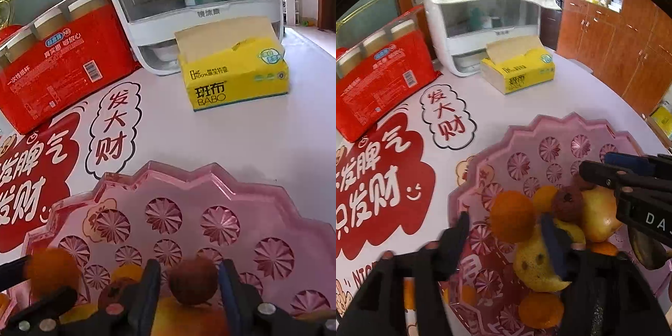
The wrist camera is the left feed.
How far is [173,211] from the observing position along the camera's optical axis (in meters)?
0.161

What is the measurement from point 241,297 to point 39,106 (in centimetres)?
45.9

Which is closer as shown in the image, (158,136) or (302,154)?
(302,154)

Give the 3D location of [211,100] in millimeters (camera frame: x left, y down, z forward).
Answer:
(-52, -85, 274)

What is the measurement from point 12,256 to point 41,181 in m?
0.121

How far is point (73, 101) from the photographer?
41.1 cm

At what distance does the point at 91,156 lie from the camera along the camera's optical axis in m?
0.301

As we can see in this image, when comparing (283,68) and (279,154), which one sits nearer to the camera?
(279,154)

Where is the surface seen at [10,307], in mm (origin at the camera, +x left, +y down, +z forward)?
(140, 108, 131)

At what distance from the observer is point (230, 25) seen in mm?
248

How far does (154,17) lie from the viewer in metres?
0.274

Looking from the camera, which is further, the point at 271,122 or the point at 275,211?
the point at 271,122

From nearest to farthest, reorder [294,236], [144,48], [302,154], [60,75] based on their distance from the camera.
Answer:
[294,236]
[302,154]
[144,48]
[60,75]

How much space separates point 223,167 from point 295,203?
8.2cm

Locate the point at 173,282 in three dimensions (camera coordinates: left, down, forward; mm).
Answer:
(-2, 60, 110)

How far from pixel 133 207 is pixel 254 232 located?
0.089 meters

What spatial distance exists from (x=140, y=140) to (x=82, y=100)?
21.5cm

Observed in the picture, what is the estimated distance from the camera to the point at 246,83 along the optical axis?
0.254m

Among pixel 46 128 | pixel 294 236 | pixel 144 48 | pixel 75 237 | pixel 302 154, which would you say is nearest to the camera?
pixel 294 236

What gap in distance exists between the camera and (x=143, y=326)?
67mm

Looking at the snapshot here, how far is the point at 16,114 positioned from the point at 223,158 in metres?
0.409

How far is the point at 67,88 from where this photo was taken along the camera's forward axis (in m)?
0.387

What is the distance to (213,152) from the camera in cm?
24.2
